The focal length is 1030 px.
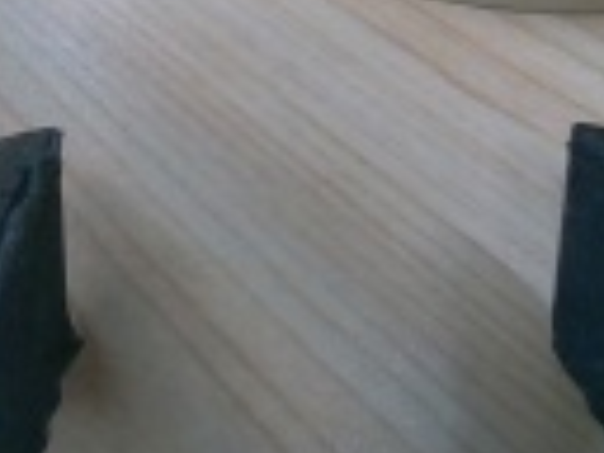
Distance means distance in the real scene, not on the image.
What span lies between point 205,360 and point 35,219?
0.03 metres

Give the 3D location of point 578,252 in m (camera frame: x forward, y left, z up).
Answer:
(0.091, -0.024, -0.002)

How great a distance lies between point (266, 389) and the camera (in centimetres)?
10.7

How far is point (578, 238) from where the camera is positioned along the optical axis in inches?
3.57

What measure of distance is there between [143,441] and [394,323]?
0.094 ft

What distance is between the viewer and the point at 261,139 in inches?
4.72

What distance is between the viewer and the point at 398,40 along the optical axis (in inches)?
5.02

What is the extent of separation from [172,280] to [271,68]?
30mm

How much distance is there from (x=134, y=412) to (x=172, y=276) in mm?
15

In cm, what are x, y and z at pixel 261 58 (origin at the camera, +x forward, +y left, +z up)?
(12.5, 0.5, 2.1)

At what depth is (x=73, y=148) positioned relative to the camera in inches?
4.64

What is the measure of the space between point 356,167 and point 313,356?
2.3 centimetres

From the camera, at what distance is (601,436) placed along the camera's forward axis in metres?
0.11

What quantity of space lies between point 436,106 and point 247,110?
0.074 ft

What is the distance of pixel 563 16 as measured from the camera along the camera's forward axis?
131mm

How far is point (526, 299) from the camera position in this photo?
0.11m

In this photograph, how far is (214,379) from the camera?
10.7cm

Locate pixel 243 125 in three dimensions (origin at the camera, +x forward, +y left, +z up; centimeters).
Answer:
(12.0, 0.7, 1.2)
